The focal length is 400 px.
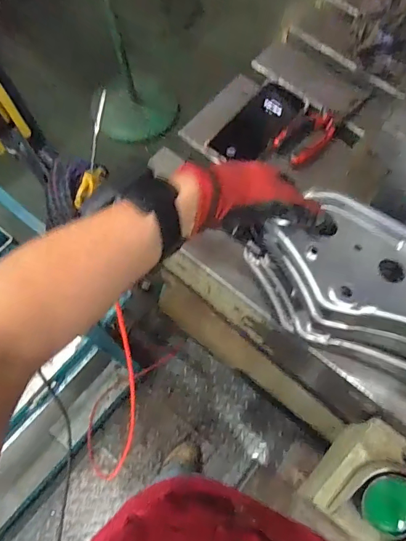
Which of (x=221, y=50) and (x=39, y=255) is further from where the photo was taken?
(x=221, y=50)

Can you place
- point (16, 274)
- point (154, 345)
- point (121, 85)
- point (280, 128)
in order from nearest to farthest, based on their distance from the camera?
point (16, 274)
point (280, 128)
point (154, 345)
point (121, 85)

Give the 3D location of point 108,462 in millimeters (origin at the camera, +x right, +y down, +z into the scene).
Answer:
(-288, 588, 1186)

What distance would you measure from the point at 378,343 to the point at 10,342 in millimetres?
349

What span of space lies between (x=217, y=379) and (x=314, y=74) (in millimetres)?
903

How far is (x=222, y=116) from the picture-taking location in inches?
24.63

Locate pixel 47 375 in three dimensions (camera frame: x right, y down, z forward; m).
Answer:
(-0.318, 0.219, 0.825)

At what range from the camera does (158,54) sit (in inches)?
98.85

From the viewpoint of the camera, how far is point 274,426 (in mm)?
1250

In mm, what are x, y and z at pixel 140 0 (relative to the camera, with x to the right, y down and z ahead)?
(-324, -1409, 2322)

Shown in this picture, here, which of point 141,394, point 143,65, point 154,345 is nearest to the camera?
point 141,394

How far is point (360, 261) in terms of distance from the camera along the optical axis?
38.7cm

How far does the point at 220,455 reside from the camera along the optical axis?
3.822ft

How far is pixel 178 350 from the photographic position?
1.317 metres

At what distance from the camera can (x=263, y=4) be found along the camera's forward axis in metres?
2.536

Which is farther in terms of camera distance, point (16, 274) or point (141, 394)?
point (141, 394)

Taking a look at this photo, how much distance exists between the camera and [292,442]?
1163 millimetres

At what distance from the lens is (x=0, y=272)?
262 mm

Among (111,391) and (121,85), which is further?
(121,85)

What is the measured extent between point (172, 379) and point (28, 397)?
0.552 m

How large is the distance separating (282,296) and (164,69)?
2442mm

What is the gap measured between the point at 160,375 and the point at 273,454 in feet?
1.440

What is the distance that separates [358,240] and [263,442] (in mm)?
975
